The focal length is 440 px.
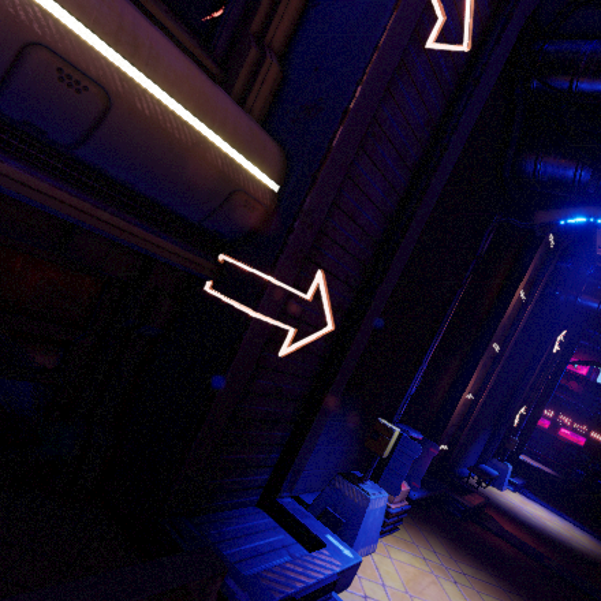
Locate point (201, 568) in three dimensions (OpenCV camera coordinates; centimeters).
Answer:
(-83, 225, 343)

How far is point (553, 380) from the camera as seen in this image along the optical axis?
92.3ft

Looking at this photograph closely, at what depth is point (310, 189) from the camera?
4640mm

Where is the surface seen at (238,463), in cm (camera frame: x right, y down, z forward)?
(-82, 219, 562)

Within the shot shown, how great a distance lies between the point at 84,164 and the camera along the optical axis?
3772 mm

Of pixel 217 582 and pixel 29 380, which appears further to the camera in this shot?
pixel 29 380

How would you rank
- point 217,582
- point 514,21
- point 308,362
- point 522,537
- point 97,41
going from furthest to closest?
point 522,537 > point 514,21 > point 308,362 > point 217,582 > point 97,41

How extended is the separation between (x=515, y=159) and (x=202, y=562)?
862 cm

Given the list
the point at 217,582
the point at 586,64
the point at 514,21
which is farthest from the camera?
the point at 586,64

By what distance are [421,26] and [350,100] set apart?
1604mm

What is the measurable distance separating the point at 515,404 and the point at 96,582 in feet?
62.0

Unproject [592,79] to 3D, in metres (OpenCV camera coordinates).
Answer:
(4.53, -3.37, 7.11)

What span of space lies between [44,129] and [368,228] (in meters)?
3.81

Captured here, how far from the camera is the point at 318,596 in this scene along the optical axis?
469cm

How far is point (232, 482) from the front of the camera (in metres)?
5.68

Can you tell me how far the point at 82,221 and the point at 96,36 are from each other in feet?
4.46

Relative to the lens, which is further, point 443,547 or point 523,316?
point 523,316

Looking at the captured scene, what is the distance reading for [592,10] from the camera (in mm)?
7114

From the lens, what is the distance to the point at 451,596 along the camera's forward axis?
259 inches

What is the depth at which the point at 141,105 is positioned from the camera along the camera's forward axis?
354 centimetres

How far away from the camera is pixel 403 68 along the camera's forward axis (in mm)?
5410

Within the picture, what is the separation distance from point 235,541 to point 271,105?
5255 millimetres

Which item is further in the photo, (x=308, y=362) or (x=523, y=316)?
(x=523, y=316)
